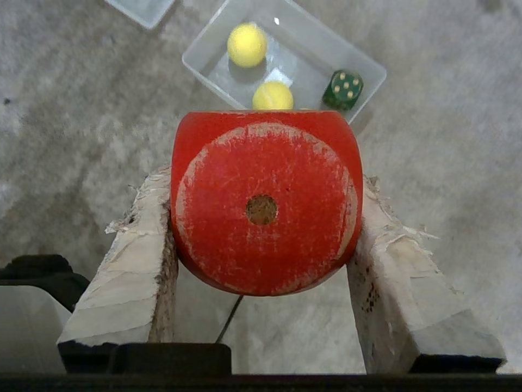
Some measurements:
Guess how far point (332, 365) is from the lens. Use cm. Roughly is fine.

Seen from the camera, point (332, 365) lies at a depth of 59 cm.

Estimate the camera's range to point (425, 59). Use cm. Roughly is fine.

Point (425, 59) lies at roughly 62 cm from the camera.

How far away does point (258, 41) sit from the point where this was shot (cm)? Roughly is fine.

The camera is separated from point (258, 41) by 55 cm.

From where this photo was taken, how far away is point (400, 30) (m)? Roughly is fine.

The range from the camera to point (400, 30) is 0.62 m.

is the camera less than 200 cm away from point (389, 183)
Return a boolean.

True

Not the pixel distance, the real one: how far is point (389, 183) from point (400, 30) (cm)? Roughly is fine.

Going straight from point (389, 183) to point (400, 30) covers 26 cm.

